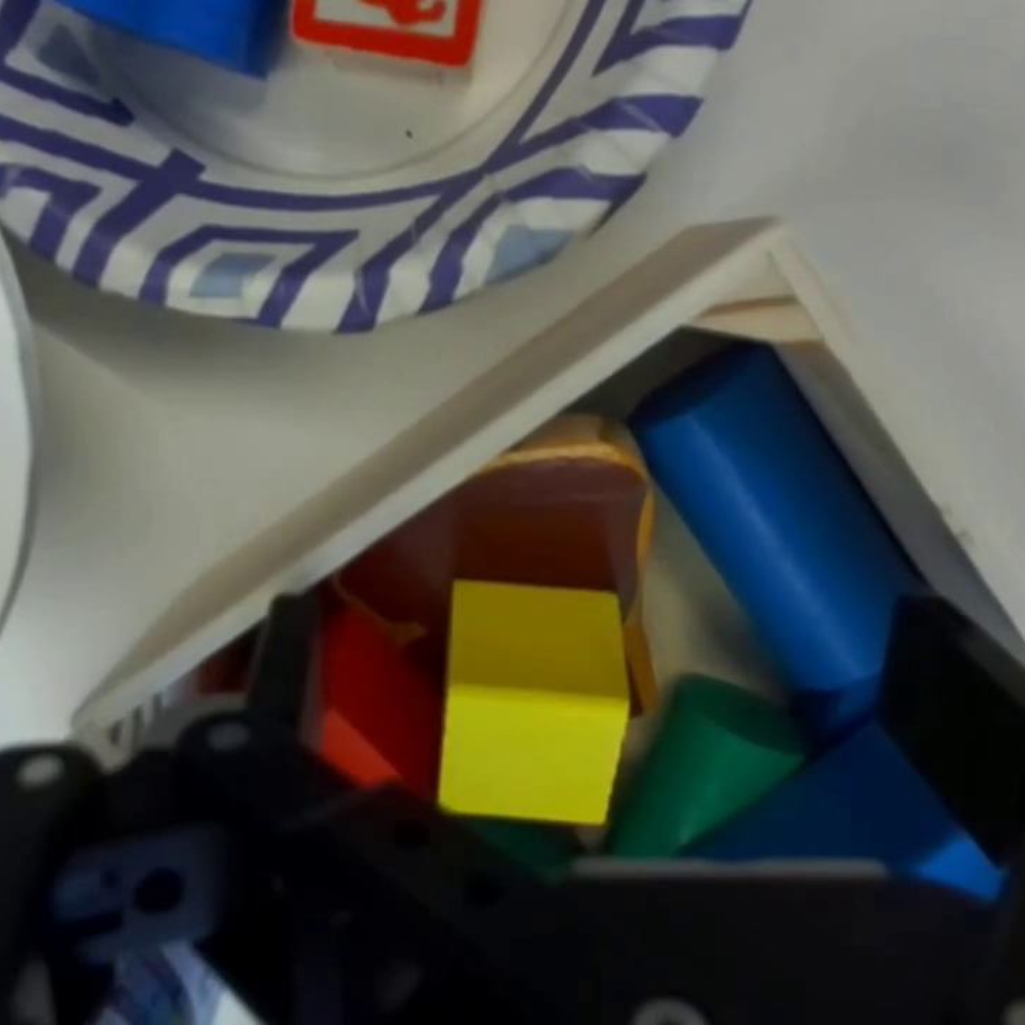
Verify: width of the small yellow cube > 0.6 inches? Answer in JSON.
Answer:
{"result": true}
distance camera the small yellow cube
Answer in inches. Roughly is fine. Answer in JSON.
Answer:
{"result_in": 7}
